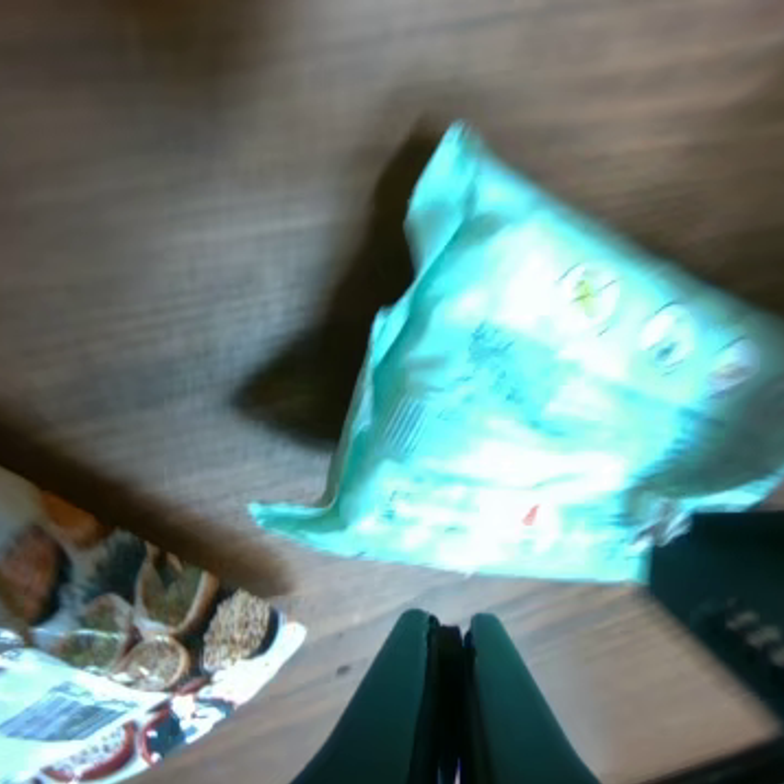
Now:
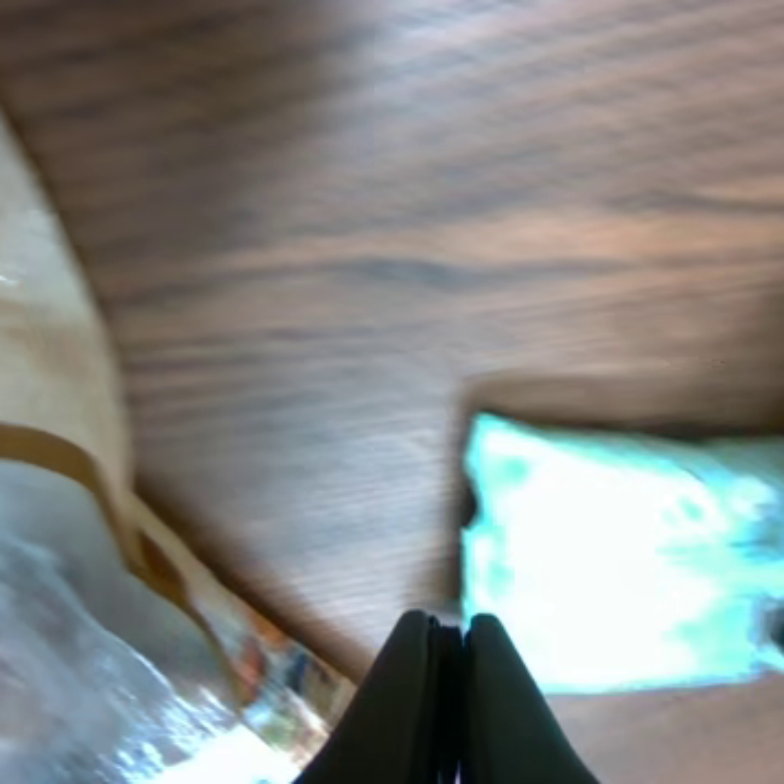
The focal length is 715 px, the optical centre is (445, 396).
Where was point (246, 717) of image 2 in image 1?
[37, 637]
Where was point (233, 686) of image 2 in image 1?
[6, 600]
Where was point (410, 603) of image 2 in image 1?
[285, 472]
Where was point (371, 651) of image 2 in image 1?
[243, 535]
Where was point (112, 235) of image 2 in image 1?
out of view
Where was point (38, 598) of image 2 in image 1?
out of view
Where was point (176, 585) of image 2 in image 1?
out of view
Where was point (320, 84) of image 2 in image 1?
out of view
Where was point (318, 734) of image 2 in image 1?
[167, 653]
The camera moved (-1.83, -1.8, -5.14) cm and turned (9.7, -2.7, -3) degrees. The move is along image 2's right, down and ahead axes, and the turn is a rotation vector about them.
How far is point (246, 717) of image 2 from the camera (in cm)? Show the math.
Match in image 1: (37, 637)
Lens distortion: small
With the camera's turn undone = (37, 637) rotated by (-9.7, 2.7, 3) degrees = (38, 750)
Disparity in x = 38 − 246 = -208 px
Pixels from centre = 38 − 445 = -407 px
Depth = (focal length × move right − pixels from centre × move ahead) / disparity = (715 × (-1.83) − (-407) × (-5.14)) / (-208) = (-1308.45 − 2091.98) / (-208) = -3400.43 / (-208) = 16.3 cm
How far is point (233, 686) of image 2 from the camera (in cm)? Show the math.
Match in image 1: (6, 600)
Lens distortion: small
With the camera's turn undone = (6, 600) rotated by (-9.7, 2.7, 3) degrees = (12, 707)
Disparity in x = 12 − 233 = -221 px
Pixels from centre = 12 − 445 = -433 px
Depth = (focal length × move right − pixels from centre × move ahead) / disparity = (715 × (-1.83) − (-433) × (-5.14)) / (-221) = (-1308.45 − 2225.62) / (-221) = -3534.07 / (-221) = 16.0 cm
